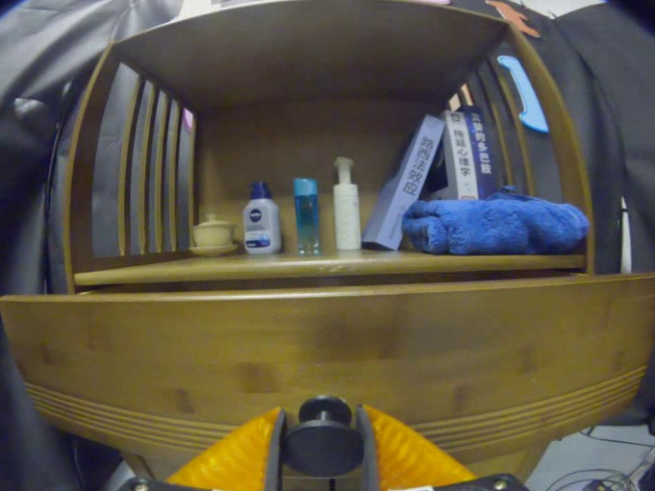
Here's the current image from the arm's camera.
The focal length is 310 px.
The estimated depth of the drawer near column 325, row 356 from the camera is 5 inches.
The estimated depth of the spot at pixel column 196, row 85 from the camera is 19 inches.
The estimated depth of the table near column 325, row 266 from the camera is 10 inches.
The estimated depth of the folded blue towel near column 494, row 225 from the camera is 10 inches.
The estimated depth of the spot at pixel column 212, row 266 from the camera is 10 inches.
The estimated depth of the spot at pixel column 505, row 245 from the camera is 10 inches.
